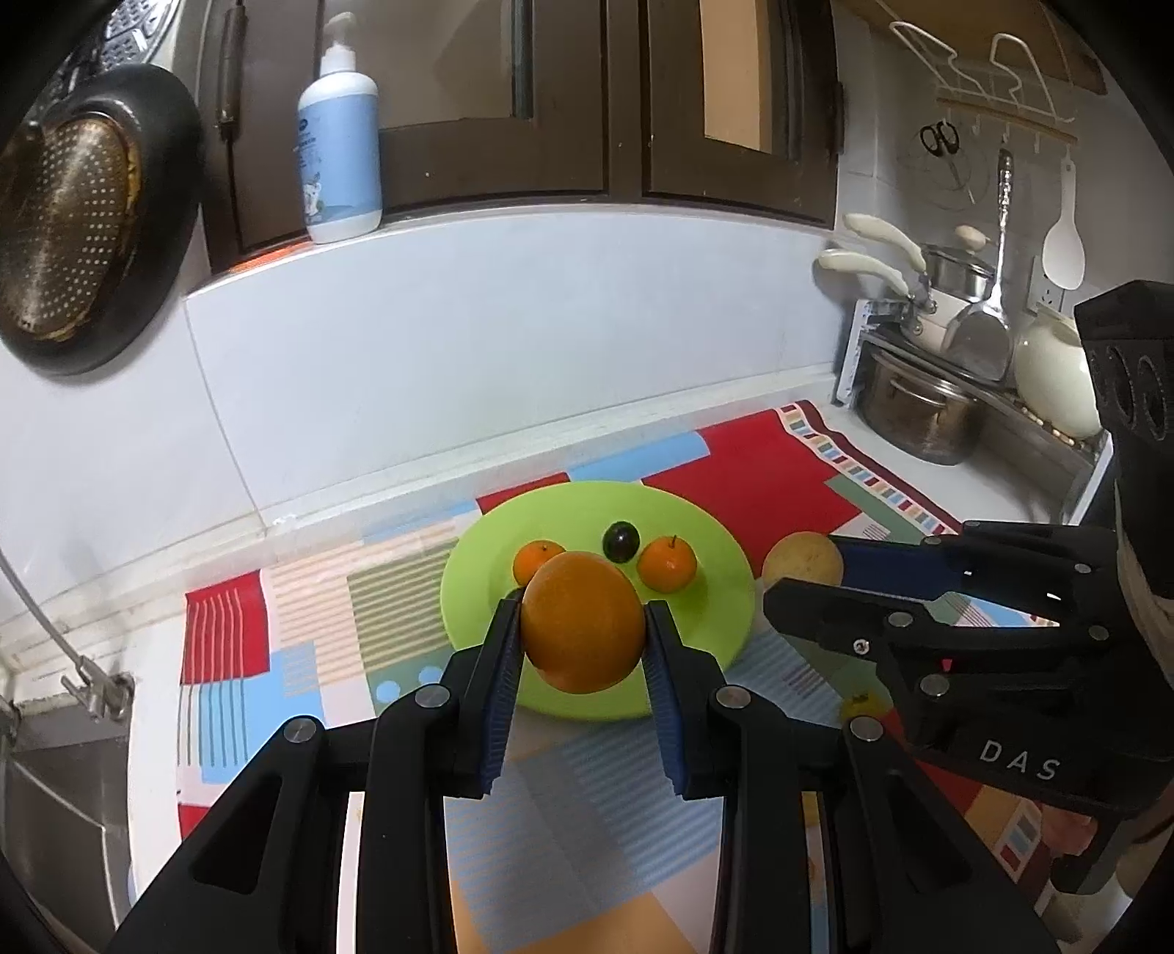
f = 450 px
The arm must reach the yellow fruit @ (x=805, y=555), starting from the orange @ (x=580, y=607); which direction across the image is that, left or right?
a: left
b: right

b: right

If I nudge the yellow fruit @ (x=805, y=555) closer to the orange @ (x=580, y=607), which way does it travel in the photo, left or right?
a: left
b: right

a: left

